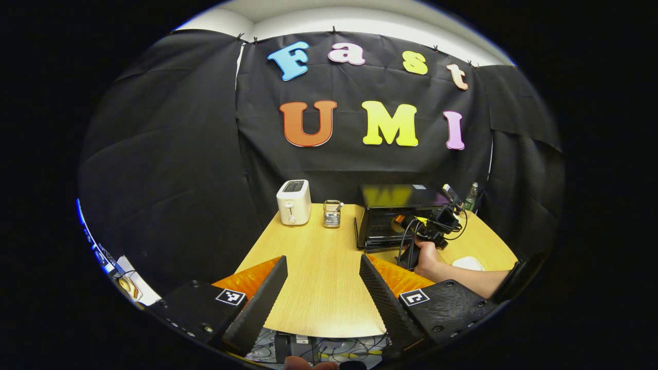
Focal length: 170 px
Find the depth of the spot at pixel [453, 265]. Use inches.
About 14.2 inches.
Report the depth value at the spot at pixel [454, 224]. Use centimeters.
It's about 29.3 centimeters away.
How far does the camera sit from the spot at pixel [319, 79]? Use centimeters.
Approximately 71.9 centimeters.
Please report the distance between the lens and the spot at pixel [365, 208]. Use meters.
The depth is 0.470 meters.
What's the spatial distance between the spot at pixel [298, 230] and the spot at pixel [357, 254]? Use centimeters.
About 25.7 centimeters, straight-line.
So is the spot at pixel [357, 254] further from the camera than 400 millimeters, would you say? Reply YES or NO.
YES
